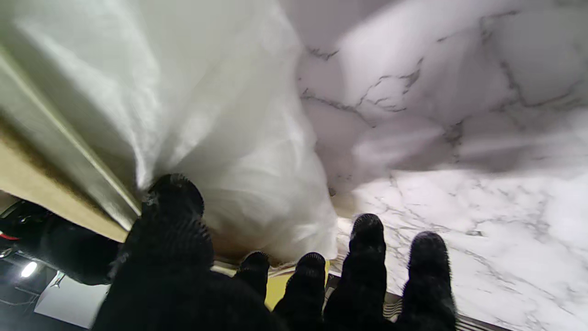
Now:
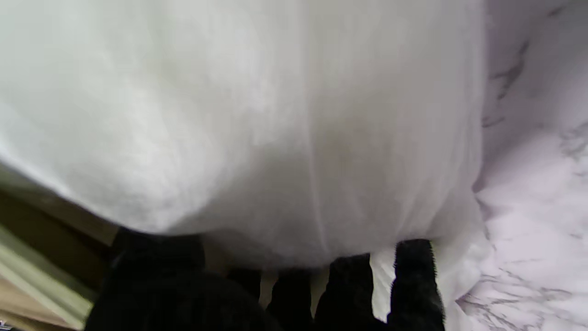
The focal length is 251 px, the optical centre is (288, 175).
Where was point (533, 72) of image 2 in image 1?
[426, 80]
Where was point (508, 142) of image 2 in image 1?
[409, 125]
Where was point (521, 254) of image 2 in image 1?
[417, 200]
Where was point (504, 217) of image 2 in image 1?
[406, 174]
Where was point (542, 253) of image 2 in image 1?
[430, 201]
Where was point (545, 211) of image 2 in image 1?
[433, 175]
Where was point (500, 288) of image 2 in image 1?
[404, 218]
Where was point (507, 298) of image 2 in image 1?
[409, 226]
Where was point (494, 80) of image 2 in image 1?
[398, 81]
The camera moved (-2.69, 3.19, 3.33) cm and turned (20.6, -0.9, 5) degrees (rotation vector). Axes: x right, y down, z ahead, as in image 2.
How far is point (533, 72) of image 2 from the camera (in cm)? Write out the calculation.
Same point in image 1: (426, 80)
Lens distortion: small
Corrected for the turn = (426, 80) rotated by (-20.6, 0.9, -5) degrees = (416, 163)
Disparity in x = 416 - 533 = -117 px
Pixels from centre = 416 - 288 = 128 px
Depth = (focal length · move right - pixels from centre · move ahead) / disparity = (251 · (-2.69) - 128 · 3.33) / (-117) = (-675.19 - 426.24) / (-117) = -1101.43 / (-117) = 9.4 cm
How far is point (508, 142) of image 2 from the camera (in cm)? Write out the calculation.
Same point in image 1: (409, 125)
Lens distortion: small
Corrected for the turn = (409, 125) rotated by (-20.6, 0.9, -5) degrees = (411, 206)
Disparity in x = 411 - 508 = -97 px
Pixels from centre = 411 - 288 = 123 px
Depth = (focal length · move right - pixels from centre · move ahead) / disparity = (251 · (-2.69) - 123 · 3.33) / (-97) = (-675.19 - 409.59) / (-97) = -1084.78 / (-97) = 11.2 cm
